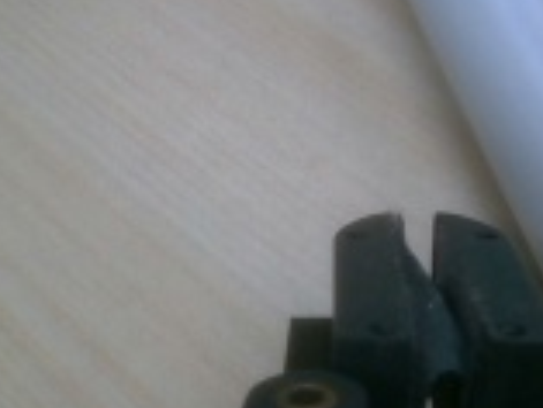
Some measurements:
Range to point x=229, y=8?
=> Around 16.5 centimetres.
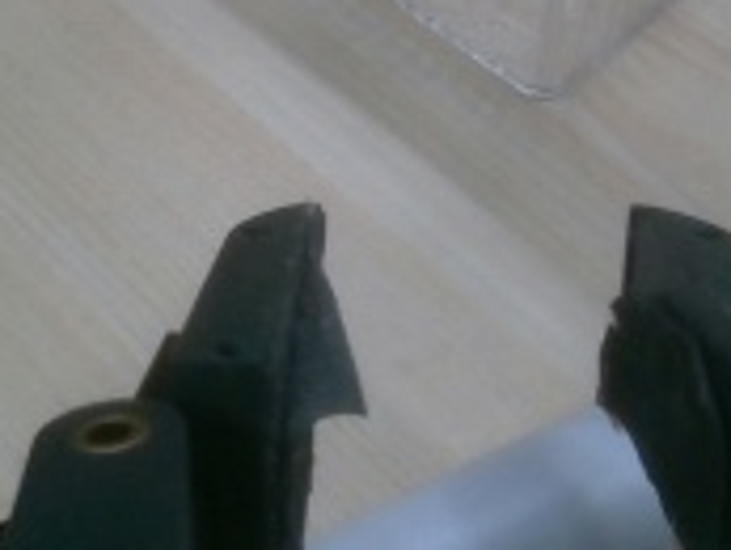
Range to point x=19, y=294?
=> Around 17.6 centimetres.
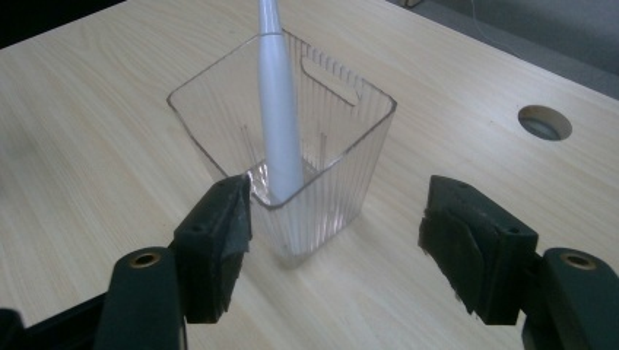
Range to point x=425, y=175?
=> Around 28.2 centimetres.
